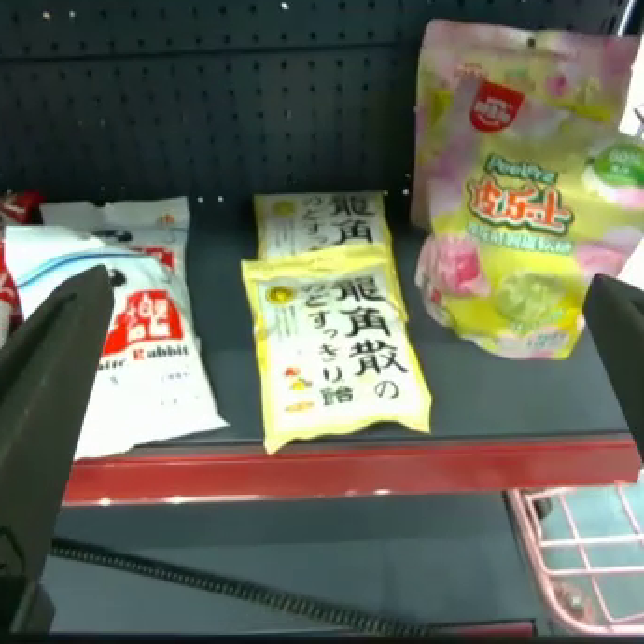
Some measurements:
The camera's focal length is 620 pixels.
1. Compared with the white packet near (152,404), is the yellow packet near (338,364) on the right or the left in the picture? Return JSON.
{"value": "right"}
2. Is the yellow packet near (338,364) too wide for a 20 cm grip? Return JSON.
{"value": false}
